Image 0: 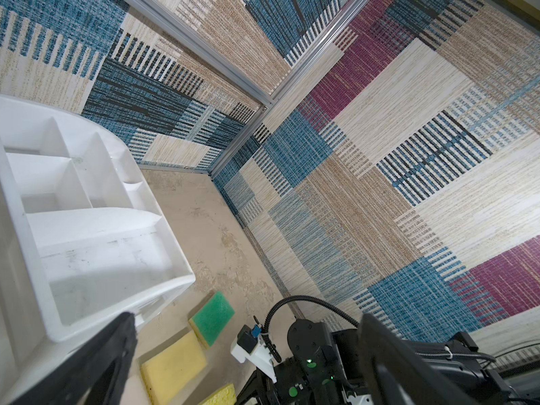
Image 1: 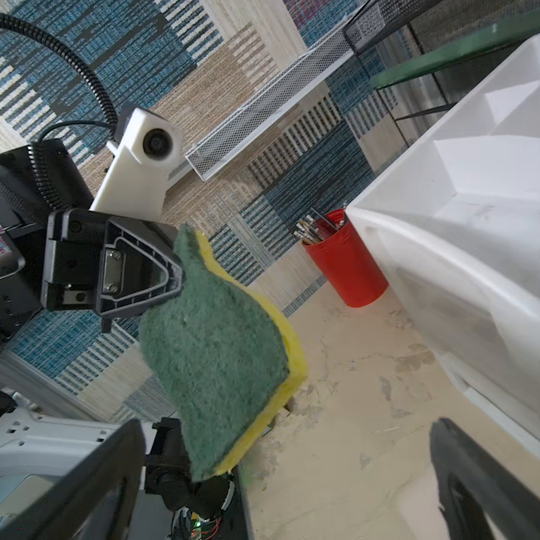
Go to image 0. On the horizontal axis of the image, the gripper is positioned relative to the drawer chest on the right.
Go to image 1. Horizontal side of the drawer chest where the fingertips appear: left
